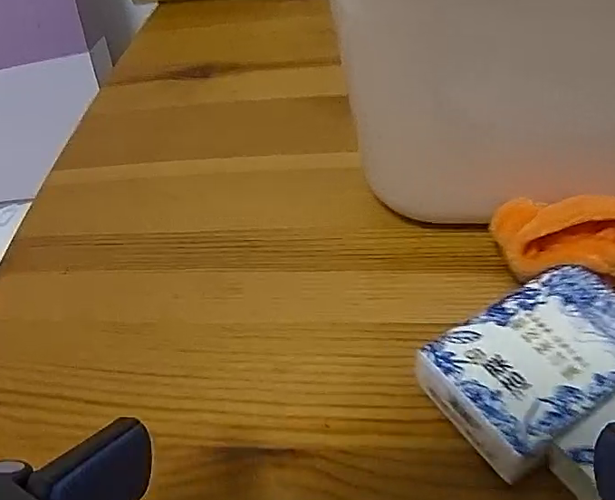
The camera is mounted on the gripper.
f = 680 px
Question: Tell me if point (549,222) is nearer to the camera than 40 cm. Yes or no?
Answer: yes

Question: how far is point (15,353) from point (590,318) in real life
Round it.
Answer: Straight line: 21 cm.

Question: What is the direct line distance between point (397,29) and point (549,222)? Round it.
Answer: Estimated: 8 cm.

Question: Of point (590,318) and point (39,321), which one is farther from the camera?
Answer: It would be point (39,321).

Question: What is the distance between the camera and point (15,353)? Round it.
Answer: Somewhere near 24 cm.

Question: Point (106,404) is how far from the camera? Round it.
Answer: 22 cm.

